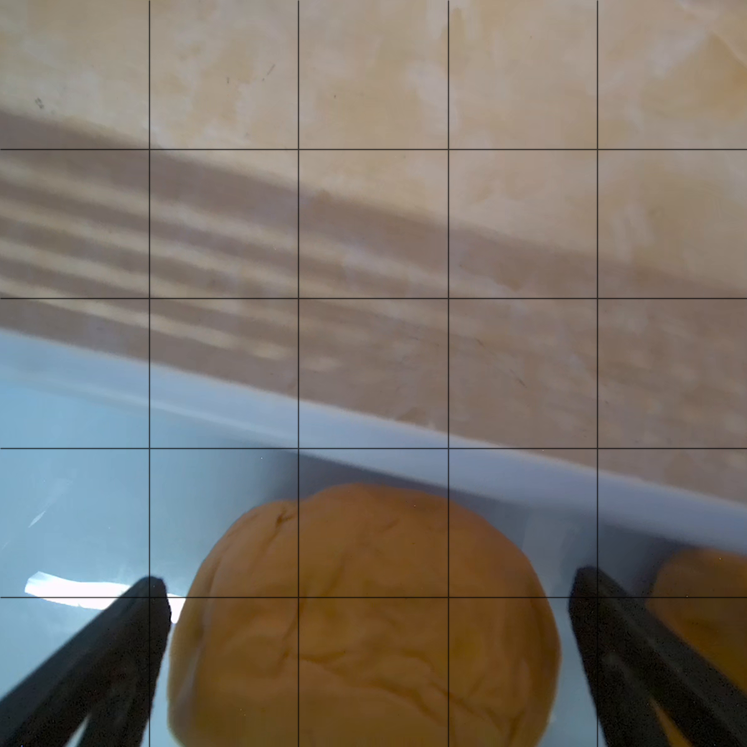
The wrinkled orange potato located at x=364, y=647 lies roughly 14 mm from the fingertips.
